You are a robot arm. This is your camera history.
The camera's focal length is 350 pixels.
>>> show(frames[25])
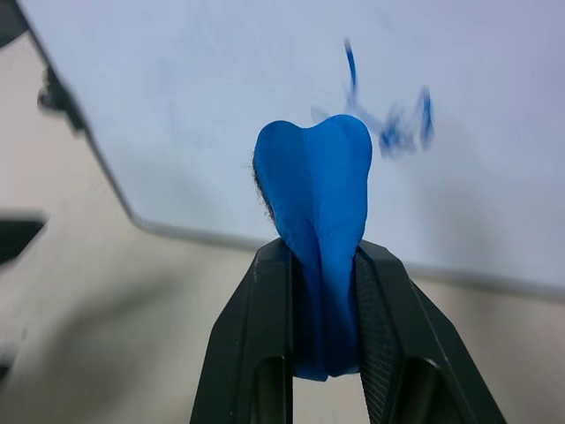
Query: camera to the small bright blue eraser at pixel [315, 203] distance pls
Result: approx. 88 millimetres
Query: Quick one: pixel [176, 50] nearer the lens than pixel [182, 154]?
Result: yes
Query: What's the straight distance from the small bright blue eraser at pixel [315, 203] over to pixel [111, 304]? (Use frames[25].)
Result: approx. 195 millimetres
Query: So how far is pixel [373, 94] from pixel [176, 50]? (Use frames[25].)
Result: approx. 89 millimetres
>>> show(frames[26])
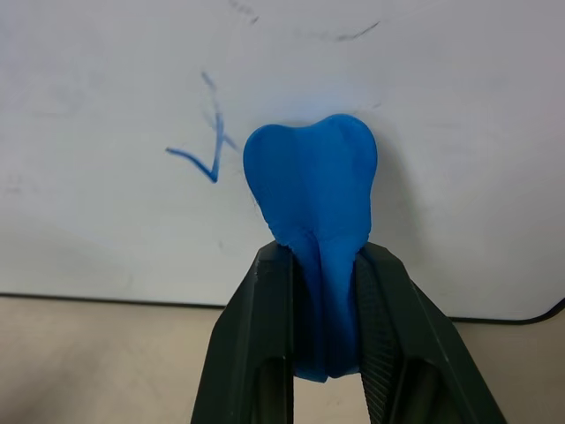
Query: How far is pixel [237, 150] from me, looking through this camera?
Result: approx. 105 millimetres
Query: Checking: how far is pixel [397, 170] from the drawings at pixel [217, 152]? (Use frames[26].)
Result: approx. 54 millimetres
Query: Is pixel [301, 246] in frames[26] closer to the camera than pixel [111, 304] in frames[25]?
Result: yes
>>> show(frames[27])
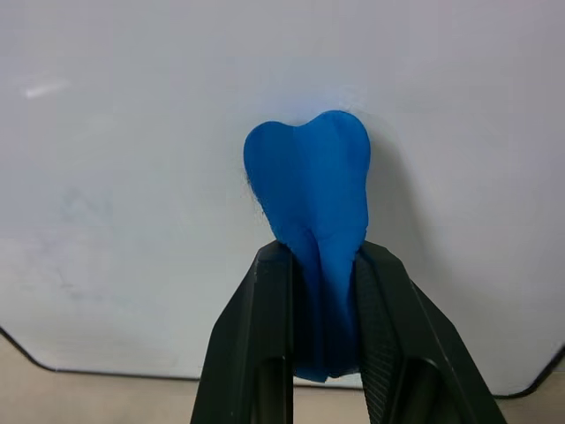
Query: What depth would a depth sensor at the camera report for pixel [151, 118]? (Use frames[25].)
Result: approx. 187 millimetres
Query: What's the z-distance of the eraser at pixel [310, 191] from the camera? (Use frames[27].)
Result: approx. 90 millimetres
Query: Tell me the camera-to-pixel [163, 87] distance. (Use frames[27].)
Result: approx. 98 millimetres
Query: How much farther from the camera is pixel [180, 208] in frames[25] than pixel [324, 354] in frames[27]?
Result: 157 millimetres
